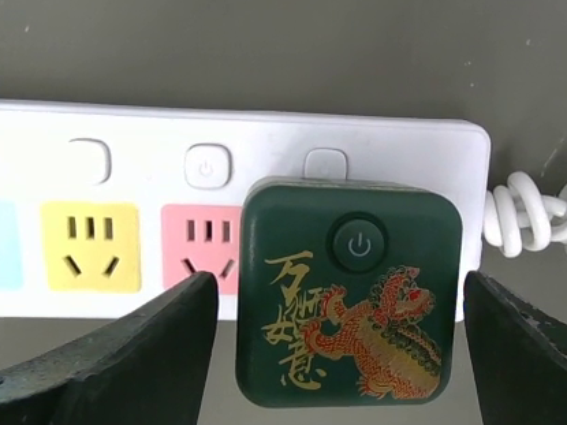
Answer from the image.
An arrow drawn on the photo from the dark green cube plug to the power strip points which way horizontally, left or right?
Left.
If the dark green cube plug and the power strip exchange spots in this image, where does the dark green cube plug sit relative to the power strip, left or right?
Left.
